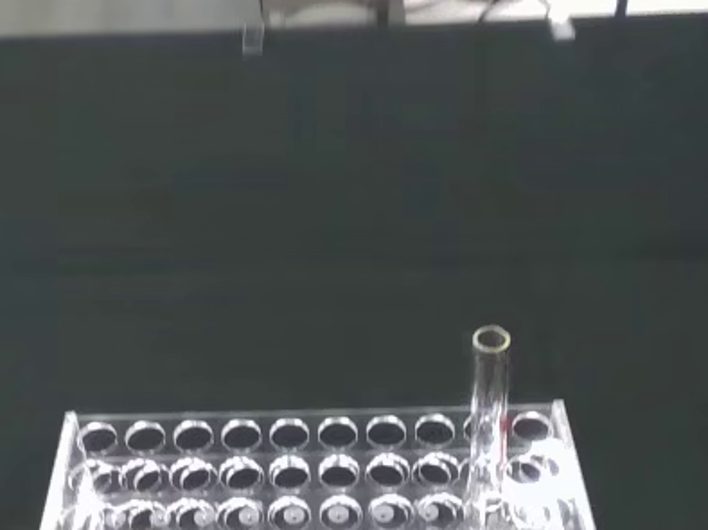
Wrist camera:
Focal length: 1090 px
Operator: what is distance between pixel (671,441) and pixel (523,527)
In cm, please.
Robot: 16 centimeters
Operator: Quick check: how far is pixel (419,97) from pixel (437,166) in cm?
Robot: 9 centimeters
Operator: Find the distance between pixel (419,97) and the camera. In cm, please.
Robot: 90 centimeters
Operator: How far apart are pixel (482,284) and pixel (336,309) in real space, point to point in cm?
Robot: 10 centimeters
